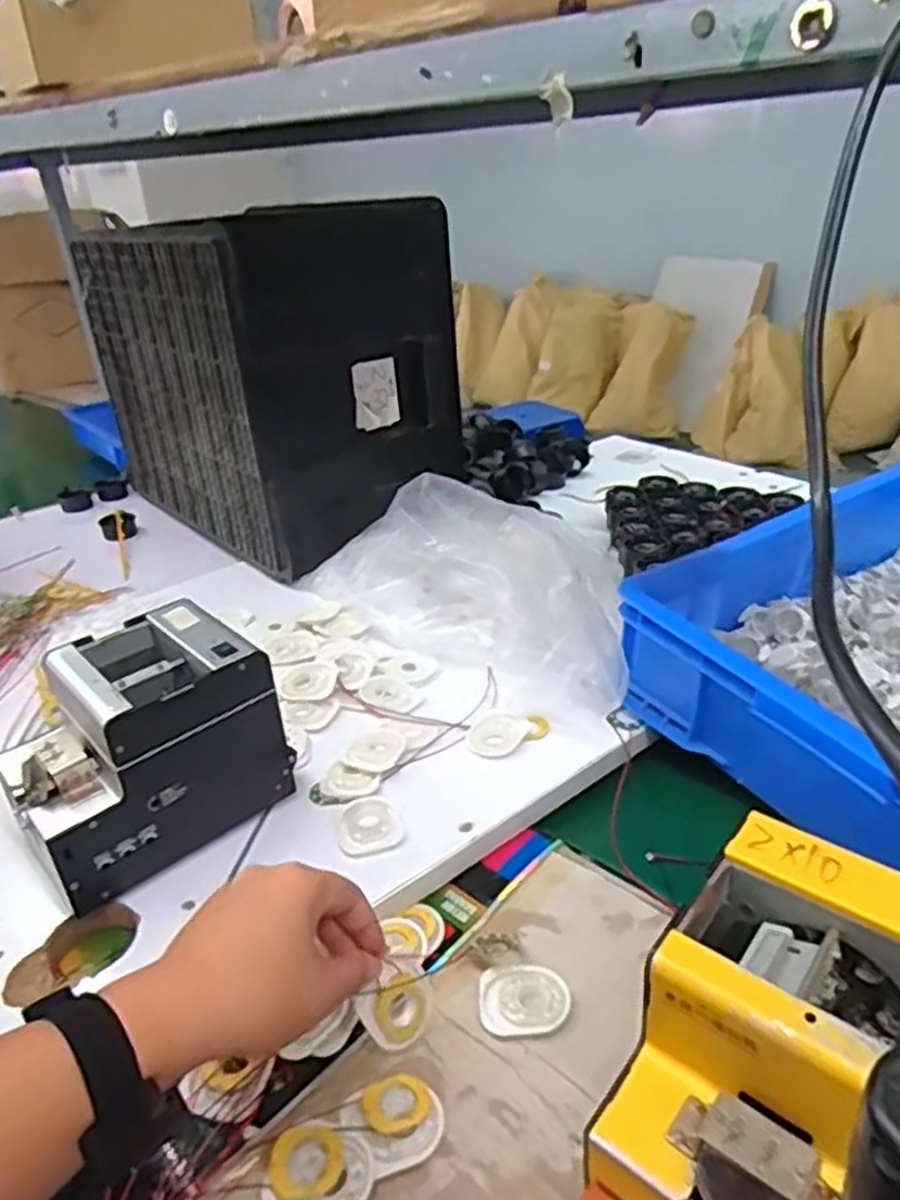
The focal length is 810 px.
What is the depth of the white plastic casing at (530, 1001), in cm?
53.1
